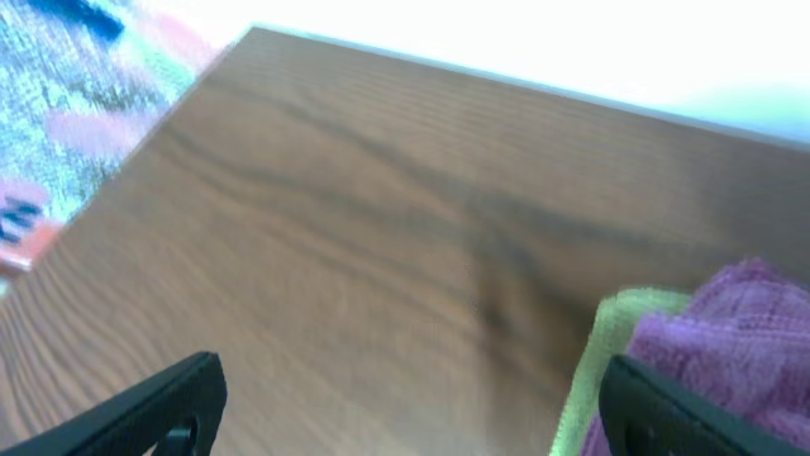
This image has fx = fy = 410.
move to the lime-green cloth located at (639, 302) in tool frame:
right: 4 inches / down: 1 inch / forward: 2 inches
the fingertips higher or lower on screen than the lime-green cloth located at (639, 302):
lower
